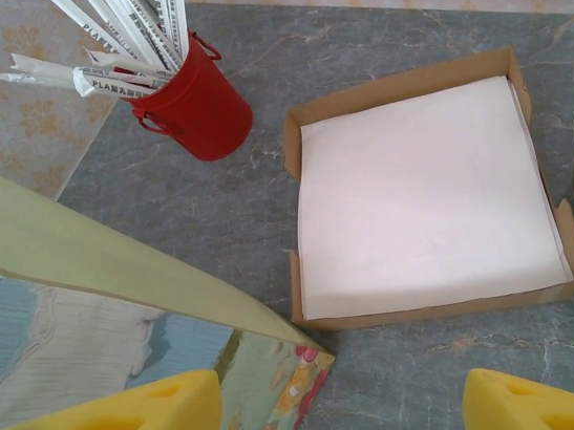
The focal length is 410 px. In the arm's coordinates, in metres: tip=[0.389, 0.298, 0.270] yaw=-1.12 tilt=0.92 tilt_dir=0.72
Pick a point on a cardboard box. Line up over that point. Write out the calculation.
Cardboard box: pixel (497, 63)
Spot straight below the gripper: (448, 409)
Offset right in the picture ≈ 0.077 m
Offset up in the picture ≈ 0.276 m
Picture right, in the arm's axes = (cos(yaw), sin(yaw)) = (cos(-1.12), sin(-1.12)) = (0.436, -0.900)
Picture up, in the arm's axes = (-sin(yaw), cos(yaw)) = (0.900, 0.436)
Move = offset right · picture right + offset up · picture up = 0.077 · (0.436, -0.900) + 0.276 · (0.900, 0.436) = (0.282, 0.051) m
Target = tip + move = (0.389, 0.298) + (0.282, 0.051) = (0.671, 0.349) m
Length of the move = √(0.282² + 0.051²) = 0.287 m
Lined up before moving (within 0.02 m)? 0.287 ≥ 0.02, so no
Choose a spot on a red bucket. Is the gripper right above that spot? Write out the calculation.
Red bucket: pixel (196, 110)
Spot straight below the gripper: (448, 409)
Offset right in the picture ≈ -0.211 m
Offset up in the picture ≈ 0.278 m
Picture right, in the arm's axes = (cos(yaw), sin(yaw)) = (cos(-1.12), sin(-1.12)) = (0.436, -0.900)
Picture up, in the arm's axes = (-sin(yaw), cos(yaw)) = (0.900, 0.436)
Move = offset right · picture right + offset up · picture up = -0.211 · (0.436, -0.900) + 0.278 · (0.900, 0.436) = (0.158, 0.311) m
Target = tip + move = (0.389, 0.298) + (0.158, 0.311) = (0.547, 0.609) m
Length of the move = √(0.158² + 0.311²) = 0.349 m
Lined up (within 0.02 m)? 0.349 ≥ 0.02, so no
